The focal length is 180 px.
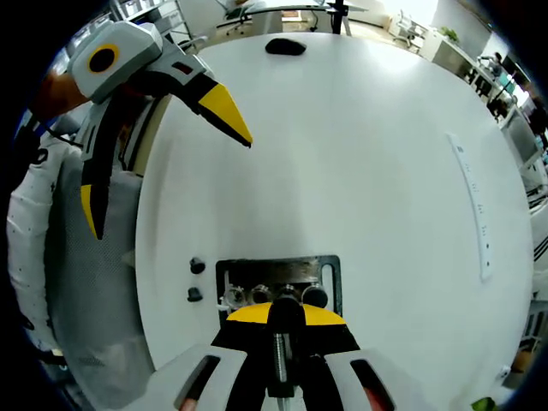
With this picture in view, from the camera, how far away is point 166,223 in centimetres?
21.3

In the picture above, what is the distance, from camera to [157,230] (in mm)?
212

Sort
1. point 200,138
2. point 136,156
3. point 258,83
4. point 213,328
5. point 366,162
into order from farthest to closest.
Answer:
point 136,156 > point 258,83 > point 200,138 > point 366,162 > point 213,328

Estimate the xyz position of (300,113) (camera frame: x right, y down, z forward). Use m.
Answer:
(0.028, -0.158, 0.239)

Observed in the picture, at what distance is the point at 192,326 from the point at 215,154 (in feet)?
0.766

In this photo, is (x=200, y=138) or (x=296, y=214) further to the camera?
(x=200, y=138)

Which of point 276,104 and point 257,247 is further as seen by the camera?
point 276,104

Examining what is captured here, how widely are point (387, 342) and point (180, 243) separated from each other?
29.5cm

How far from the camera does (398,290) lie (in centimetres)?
17.7

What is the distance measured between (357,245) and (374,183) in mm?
83

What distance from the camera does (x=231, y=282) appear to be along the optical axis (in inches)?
5.88

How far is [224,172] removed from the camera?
0.731ft

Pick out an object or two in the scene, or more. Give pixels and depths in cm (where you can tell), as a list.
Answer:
- white power strip (475, 205)
- dark vise (331, 271): 18.7 cm
- dark rubber stopper (287, 307): 11.3 cm

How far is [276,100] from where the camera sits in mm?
249

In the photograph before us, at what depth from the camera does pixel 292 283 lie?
14.6 centimetres

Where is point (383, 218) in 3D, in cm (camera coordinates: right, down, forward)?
(12.3, 0.0, 19.8)

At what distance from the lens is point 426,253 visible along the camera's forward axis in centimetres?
18.3

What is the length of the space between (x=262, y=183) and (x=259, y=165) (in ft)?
0.086
